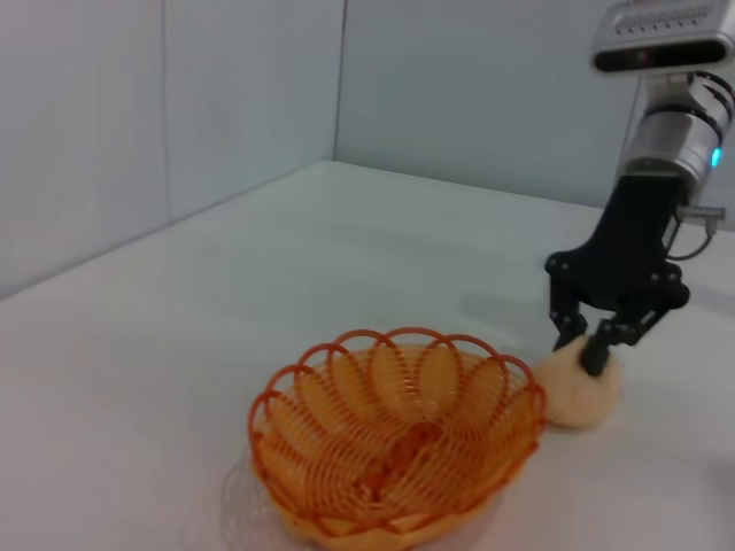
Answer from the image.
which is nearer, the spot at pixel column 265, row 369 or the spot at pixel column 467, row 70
the spot at pixel column 265, row 369
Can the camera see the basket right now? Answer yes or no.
yes
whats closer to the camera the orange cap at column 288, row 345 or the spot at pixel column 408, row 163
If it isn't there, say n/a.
n/a
